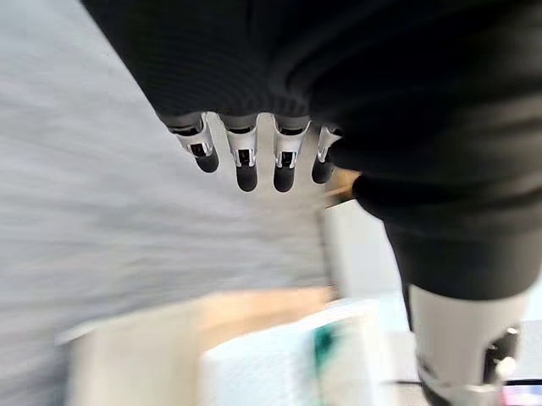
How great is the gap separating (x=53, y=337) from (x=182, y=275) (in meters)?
0.310

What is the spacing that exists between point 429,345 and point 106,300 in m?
0.666

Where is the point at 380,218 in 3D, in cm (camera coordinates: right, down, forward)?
(2.7, 0.0, 6.9)

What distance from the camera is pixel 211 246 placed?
87.0 cm

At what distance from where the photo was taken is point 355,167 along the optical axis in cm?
6.5

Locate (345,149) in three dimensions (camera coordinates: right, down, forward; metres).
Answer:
(0.017, -0.017, 0.064)

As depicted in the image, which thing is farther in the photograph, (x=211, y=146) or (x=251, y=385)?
(x=251, y=385)

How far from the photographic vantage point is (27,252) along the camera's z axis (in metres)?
0.482

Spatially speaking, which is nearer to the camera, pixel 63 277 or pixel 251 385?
pixel 251 385

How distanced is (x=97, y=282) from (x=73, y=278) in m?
0.047

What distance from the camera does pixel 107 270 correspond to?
0.591 m

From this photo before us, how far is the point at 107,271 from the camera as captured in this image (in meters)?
0.591

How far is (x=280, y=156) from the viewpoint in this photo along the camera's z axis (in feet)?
0.545

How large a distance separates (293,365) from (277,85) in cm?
28.5

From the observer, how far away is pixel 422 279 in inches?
2.48

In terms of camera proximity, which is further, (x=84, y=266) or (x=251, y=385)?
(x=84, y=266)

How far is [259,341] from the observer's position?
1.005ft
